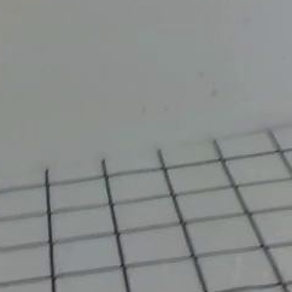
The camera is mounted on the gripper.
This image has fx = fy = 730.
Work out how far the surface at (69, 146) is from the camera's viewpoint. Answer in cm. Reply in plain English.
Relative to the camera, the surface at (69, 146) sits at a depth of 61.1 centimeters.
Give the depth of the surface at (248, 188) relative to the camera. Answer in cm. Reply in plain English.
The camera depth at the surface at (248, 188) is 56.9 centimeters.
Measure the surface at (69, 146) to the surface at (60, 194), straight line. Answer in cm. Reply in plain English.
The estimated distance from the surface at (60, 194) to the surface at (69, 146) is 4.7 centimeters.
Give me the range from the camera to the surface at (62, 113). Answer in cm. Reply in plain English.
The distance from the camera to the surface at (62, 113) comes out to 59.3 centimeters.
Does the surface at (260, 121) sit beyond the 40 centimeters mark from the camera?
yes
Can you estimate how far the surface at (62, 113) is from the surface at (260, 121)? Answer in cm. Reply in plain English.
The straight-line distance between the surface at (260, 121) and the surface at (62, 113) is 17.3 centimeters.
